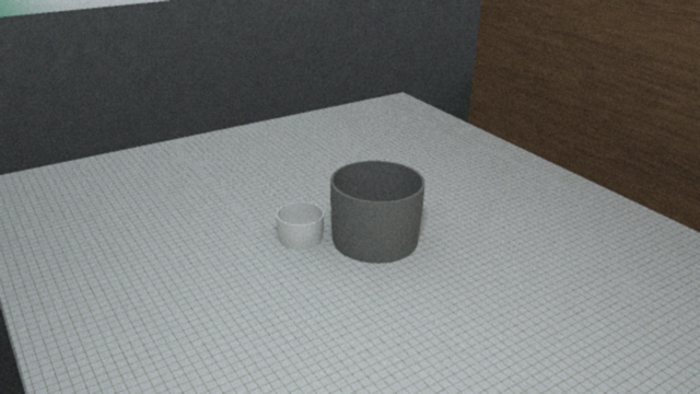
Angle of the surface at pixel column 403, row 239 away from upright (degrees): 3
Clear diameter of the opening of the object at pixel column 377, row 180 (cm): 9.5
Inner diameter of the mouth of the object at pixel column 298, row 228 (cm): 4.9
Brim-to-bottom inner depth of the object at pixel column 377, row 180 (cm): 6.6
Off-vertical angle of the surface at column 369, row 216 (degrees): 1
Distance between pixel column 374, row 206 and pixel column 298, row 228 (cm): 9.2
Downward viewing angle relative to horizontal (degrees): 28
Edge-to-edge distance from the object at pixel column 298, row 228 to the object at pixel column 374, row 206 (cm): 0.8
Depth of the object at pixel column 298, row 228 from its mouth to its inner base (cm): 3.0
